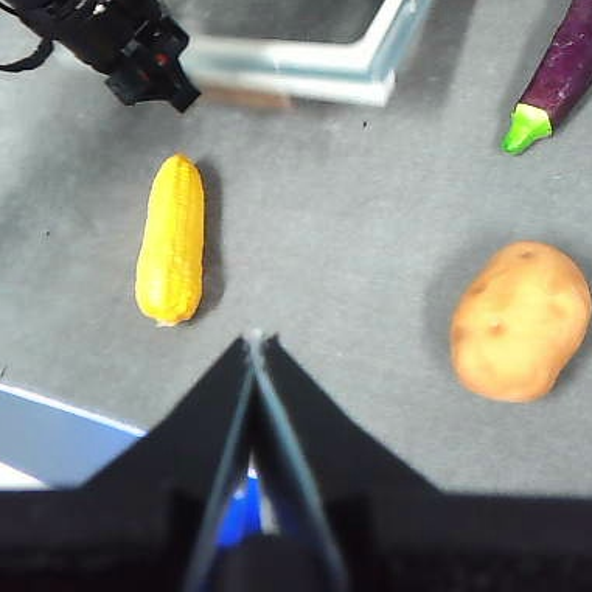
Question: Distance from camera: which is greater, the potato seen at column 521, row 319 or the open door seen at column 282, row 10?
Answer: the open door

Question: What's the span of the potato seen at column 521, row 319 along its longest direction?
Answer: 9.0 cm

